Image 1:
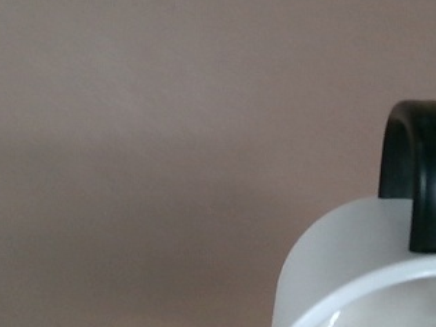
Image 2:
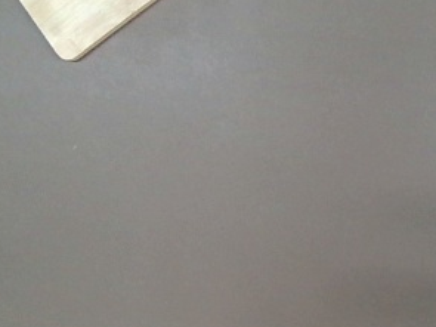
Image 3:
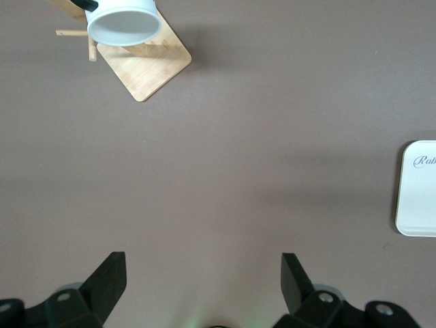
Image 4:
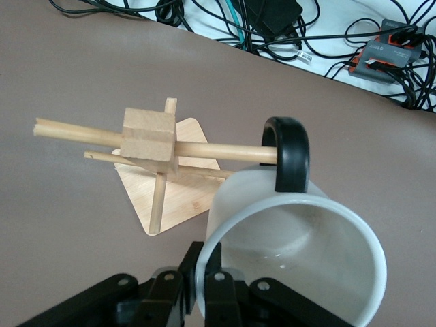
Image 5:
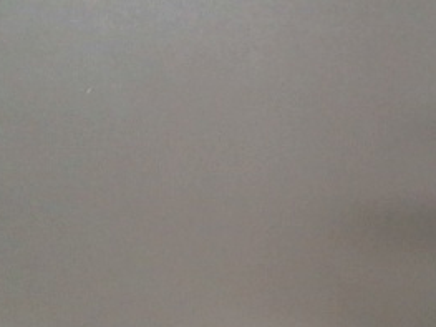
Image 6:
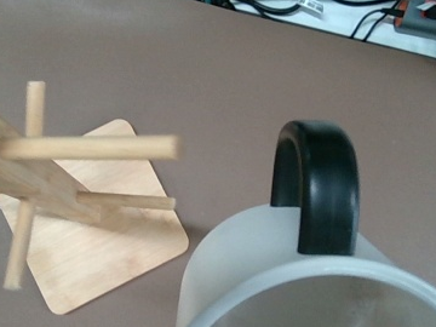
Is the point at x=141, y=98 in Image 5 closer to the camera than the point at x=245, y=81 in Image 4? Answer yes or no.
no

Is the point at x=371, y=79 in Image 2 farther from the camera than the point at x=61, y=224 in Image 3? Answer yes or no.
no

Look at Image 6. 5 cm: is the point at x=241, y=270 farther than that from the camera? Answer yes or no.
yes

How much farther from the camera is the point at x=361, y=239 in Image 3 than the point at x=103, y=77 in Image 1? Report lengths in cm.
18.1 cm

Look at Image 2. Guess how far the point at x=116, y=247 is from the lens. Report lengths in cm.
65.3 cm

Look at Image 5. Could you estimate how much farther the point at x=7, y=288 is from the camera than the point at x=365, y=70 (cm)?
10.5 cm

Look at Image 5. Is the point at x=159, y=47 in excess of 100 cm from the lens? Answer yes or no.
no

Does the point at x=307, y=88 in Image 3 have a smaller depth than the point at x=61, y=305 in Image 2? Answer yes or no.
yes

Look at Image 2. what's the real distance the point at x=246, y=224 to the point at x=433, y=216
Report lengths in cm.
20.4 cm

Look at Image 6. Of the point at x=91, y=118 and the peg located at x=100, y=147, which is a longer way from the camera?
the point at x=91, y=118

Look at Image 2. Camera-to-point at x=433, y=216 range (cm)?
59.5 cm

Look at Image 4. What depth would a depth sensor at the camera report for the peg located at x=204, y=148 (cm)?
16.5 cm

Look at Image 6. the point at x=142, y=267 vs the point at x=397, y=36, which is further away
the point at x=397, y=36

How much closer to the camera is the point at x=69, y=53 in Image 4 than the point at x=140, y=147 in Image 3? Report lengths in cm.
17.3 cm

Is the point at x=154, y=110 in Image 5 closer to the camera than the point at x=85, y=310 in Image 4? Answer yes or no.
no

